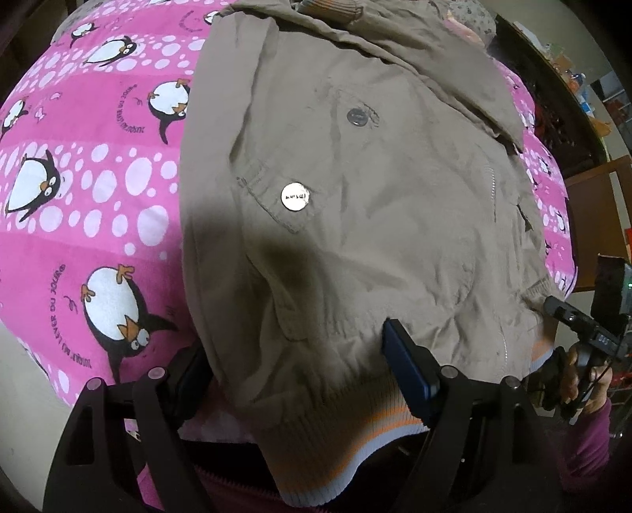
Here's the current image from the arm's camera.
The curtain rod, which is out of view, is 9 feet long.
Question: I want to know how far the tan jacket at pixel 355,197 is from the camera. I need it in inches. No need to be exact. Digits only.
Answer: 5

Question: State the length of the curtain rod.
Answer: 9 feet

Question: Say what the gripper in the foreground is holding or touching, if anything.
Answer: Its jaws are open at the lower edge of the garment, and they don't appear to be gripping anything firmly.

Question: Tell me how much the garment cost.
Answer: The photo can't show what the garment cost, so I can't tell.

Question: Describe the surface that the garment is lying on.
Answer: It is lying on a pink cover printed with penguins and pale spots.

